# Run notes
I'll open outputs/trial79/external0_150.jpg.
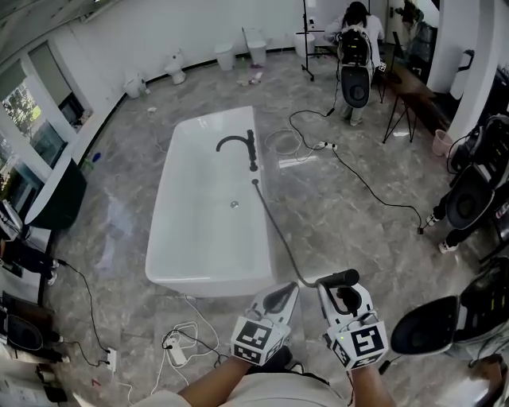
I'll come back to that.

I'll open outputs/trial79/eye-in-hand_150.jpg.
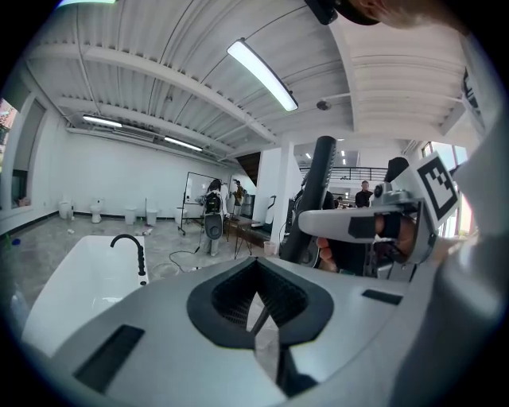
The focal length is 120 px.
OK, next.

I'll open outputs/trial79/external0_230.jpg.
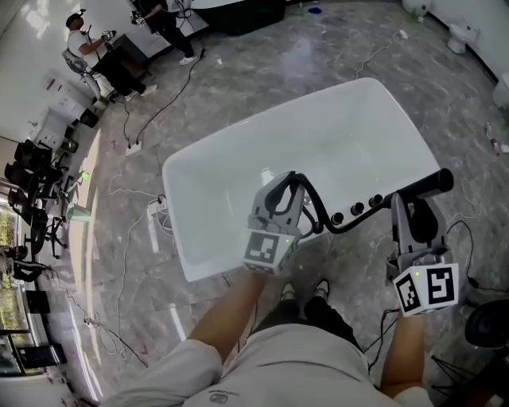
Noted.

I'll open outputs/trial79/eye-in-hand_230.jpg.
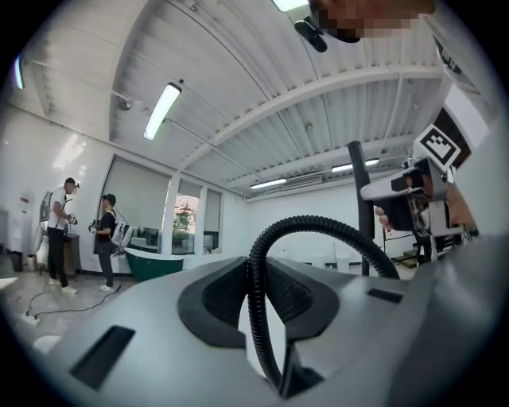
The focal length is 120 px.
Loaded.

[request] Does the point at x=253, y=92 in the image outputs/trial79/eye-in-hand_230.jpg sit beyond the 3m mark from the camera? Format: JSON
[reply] {"value": false}
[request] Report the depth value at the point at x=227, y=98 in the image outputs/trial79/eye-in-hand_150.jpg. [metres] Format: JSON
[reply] {"value_m": 1.70}
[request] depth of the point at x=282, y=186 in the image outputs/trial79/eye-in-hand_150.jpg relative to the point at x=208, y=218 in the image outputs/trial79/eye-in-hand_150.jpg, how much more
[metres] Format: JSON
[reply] {"value_m": 0.67}
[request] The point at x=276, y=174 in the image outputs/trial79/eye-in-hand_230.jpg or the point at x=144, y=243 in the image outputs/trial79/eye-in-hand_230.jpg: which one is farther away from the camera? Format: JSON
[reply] {"value": "point at x=276, y=174 in the image outputs/trial79/eye-in-hand_230.jpg"}
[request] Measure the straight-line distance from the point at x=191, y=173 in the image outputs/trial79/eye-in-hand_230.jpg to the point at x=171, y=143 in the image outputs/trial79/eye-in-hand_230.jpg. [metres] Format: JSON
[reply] {"value_m": 1.11}
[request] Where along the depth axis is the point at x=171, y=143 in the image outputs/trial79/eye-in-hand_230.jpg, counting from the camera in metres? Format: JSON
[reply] {"value_m": 2.12}
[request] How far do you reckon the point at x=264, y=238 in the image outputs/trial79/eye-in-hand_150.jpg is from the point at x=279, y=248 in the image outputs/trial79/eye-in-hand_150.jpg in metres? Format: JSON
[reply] {"value_m": 0.47}
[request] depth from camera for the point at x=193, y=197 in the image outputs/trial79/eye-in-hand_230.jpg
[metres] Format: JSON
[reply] {"value_m": 3.37}
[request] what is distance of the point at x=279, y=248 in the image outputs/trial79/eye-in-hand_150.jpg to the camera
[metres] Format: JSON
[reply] {"value_m": 2.60}
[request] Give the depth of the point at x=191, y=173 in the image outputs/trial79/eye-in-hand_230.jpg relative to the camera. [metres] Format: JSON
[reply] {"value_m": 3.13}
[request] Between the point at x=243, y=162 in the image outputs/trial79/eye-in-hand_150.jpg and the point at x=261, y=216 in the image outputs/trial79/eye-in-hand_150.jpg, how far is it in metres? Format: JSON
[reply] {"value_m": 2.17}
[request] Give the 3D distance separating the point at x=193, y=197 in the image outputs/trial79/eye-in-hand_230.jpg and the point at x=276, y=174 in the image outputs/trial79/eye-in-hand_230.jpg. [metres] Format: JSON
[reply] {"value_m": 2.59}
